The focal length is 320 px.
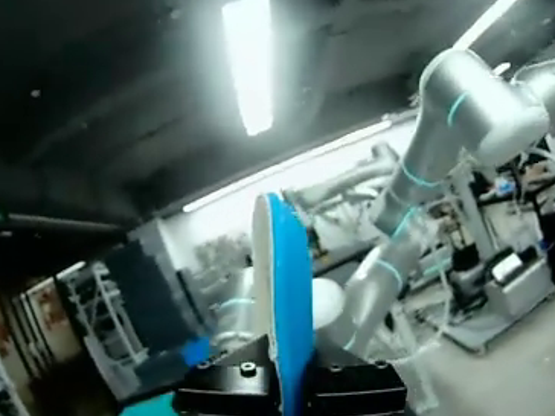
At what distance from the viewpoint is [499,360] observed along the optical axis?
1.309 m

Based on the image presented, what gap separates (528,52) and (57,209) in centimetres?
738.1

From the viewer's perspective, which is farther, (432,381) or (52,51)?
(52,51)

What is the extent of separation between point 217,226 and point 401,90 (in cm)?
374.1

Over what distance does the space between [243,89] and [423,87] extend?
2.093m

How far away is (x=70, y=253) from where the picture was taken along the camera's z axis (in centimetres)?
417.1

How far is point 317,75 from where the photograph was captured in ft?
11.843

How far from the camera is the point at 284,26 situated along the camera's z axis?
2.670 m

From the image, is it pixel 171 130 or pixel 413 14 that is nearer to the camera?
pixel 413 14

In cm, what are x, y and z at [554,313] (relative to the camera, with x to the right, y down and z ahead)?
(165.7, 61.6, 132.3)

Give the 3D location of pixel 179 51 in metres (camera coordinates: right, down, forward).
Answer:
(-0.874, -1.388, 2.516)

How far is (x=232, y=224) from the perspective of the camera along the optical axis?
5.246 metres

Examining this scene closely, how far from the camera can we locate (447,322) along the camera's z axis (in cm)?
195.3

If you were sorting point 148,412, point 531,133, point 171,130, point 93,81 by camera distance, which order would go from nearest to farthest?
point 531,133 → point 148,412 → point 93,81 → point 171,130

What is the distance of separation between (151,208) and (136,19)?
3.447 meters

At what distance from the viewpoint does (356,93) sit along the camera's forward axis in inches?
187.51

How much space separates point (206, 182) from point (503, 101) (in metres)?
4.763

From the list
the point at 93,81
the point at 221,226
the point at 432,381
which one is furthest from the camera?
the point at 221,226

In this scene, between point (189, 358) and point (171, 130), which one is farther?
point (171, 130)

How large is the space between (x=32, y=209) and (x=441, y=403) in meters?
4.376

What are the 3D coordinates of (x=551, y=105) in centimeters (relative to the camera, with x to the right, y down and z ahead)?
(42.5, -16.7, 35.0)

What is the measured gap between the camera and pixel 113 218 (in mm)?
4460

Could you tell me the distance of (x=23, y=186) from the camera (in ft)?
9.506
